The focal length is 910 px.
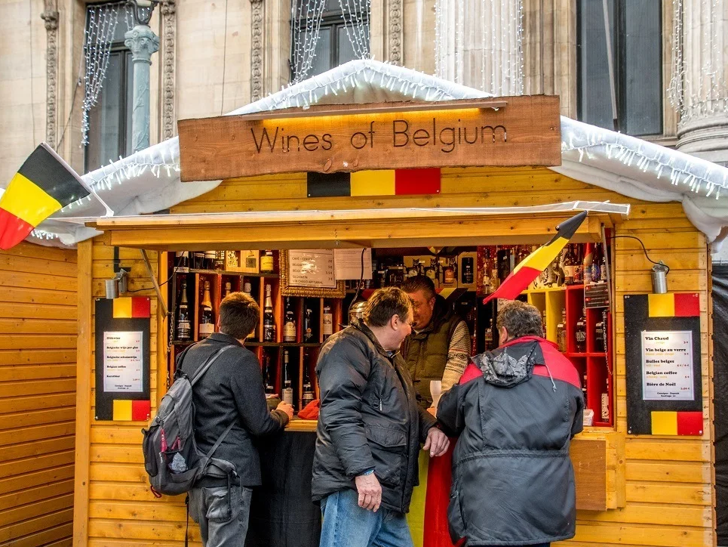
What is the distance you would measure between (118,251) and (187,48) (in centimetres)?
959

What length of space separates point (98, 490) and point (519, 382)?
3.57 meters

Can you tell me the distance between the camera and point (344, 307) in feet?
28.1

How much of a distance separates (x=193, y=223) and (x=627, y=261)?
2869 millimetres

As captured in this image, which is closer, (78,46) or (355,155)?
(355,155)

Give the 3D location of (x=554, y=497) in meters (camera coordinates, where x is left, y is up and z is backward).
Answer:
(-1.00, -1.17, -4.73)

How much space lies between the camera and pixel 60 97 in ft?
54.4

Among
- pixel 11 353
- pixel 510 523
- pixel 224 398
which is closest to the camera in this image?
pixel 510 523

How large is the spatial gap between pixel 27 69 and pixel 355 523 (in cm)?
1430

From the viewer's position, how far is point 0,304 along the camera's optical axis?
7766 millimetres

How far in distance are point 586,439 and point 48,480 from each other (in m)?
5.01

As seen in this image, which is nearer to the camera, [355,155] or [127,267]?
[355,155]

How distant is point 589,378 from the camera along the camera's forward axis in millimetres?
6705

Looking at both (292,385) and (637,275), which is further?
(292,385)

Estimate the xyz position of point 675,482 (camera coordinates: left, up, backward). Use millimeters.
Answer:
(-2029, -1359, -5863)

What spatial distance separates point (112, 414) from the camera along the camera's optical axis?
6.79 meters

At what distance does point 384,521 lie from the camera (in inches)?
203

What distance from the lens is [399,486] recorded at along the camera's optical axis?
509 centimetres

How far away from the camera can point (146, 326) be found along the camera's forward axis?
265 inches

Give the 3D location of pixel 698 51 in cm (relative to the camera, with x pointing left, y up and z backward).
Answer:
(-433, 286, -1170)

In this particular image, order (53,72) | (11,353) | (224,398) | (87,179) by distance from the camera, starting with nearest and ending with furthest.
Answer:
(224,398) → (87,179) → (11,353) → (53,72)

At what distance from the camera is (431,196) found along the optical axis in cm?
641

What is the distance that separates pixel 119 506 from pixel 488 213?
352 cm
